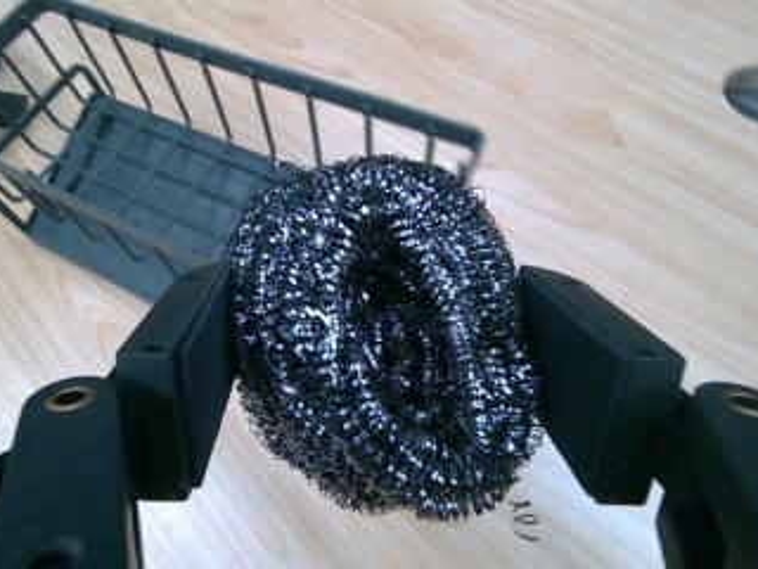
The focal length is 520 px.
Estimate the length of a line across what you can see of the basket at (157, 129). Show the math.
True size ~ 13.0 cm
Edge pixels: (138, 295), (215, 48)
Size in the image = sqrt((215 - 138)**2 + (295 - 48)**2) = 259 px
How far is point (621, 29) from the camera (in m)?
0.345
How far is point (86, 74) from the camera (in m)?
0.293
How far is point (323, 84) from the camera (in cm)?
20.6
